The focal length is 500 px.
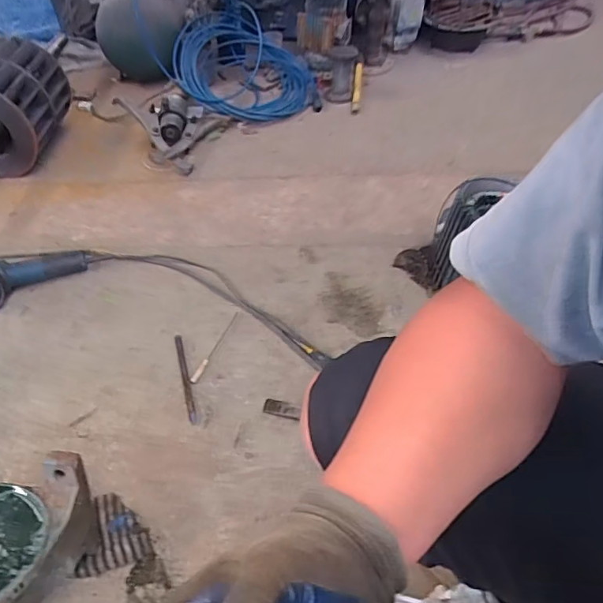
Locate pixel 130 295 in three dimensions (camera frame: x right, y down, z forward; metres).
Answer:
(-0.386, -0.012, 1.080)

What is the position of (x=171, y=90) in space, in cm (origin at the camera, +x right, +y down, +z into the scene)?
(-39.7, -62.8, 148.6)

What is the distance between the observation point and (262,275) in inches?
44.03

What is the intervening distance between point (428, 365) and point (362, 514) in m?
0.11

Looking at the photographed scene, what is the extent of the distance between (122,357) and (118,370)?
0.104ft

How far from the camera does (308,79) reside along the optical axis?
5.119ft

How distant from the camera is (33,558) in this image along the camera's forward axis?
568mm

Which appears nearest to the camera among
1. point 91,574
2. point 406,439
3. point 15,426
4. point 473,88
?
point 406,439

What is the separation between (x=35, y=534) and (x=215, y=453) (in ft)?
1.04

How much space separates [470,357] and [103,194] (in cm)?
123.0

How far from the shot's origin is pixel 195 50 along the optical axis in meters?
1.51

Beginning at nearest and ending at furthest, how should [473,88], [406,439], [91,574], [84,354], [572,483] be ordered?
[406,439] < [572,483] < [91,574] < [84,354] < [473,88]

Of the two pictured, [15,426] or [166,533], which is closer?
[166,533]

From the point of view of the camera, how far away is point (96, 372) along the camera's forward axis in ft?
3.10

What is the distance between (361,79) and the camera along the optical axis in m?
1.53

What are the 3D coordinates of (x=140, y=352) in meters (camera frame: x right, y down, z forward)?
(-0.333, 0.105, 0.984)

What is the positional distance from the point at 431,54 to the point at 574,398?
145.7cm

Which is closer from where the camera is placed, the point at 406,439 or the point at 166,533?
the point at 406,439

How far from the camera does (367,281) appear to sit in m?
1.12

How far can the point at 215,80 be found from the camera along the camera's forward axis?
1.58 m

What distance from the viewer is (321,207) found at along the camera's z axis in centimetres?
125.6

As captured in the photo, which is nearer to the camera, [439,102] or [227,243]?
[227,243]

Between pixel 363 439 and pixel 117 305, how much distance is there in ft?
2.86
